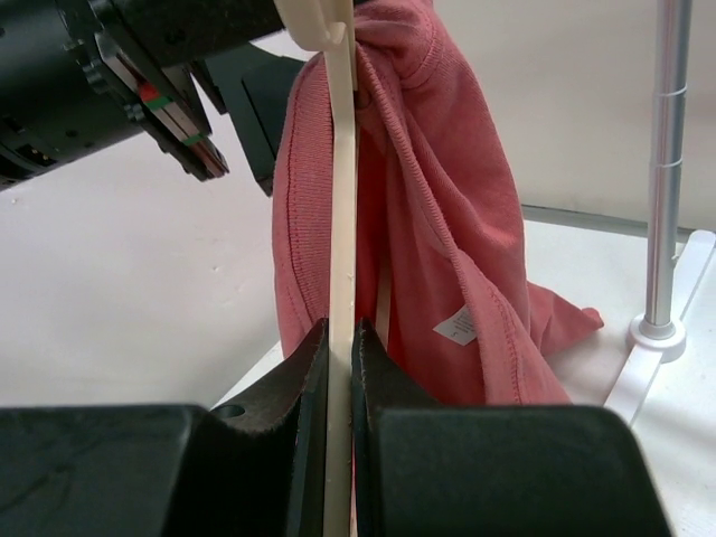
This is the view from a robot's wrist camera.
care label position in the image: [455, 324]
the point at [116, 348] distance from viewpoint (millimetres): 703
